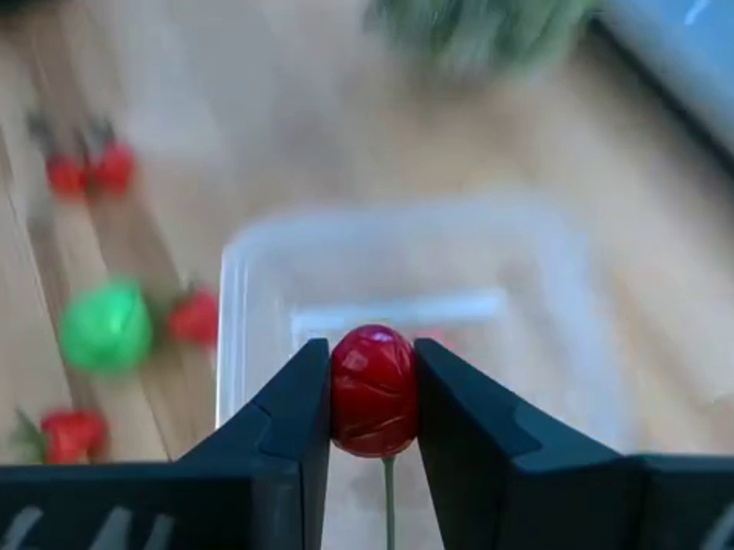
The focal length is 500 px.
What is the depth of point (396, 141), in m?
0.33
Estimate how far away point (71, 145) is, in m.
0.36
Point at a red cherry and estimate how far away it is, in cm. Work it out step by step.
Pixel: (375, 382)
Opposite edges: (374, 326), (374, 457)
Size in pixels = 457 − 326 = 131 px
True size ≈ 2.6 cm
Depth = focal length × true size ÷ size in pixels = 500 × 2.6 ÷ 131 = 9.9 cm
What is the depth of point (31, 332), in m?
0.31
